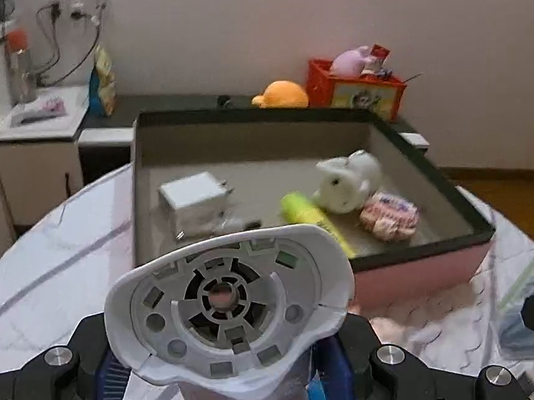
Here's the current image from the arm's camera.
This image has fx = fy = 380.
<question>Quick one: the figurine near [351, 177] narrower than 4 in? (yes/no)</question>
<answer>Yes</answer>
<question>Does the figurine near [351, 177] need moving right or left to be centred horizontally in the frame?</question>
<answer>Left</answer>
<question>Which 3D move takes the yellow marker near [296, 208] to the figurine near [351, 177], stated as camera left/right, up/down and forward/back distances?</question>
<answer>Right by 1.9 in, up by 1.1 in, back by 0.4 in</answer>
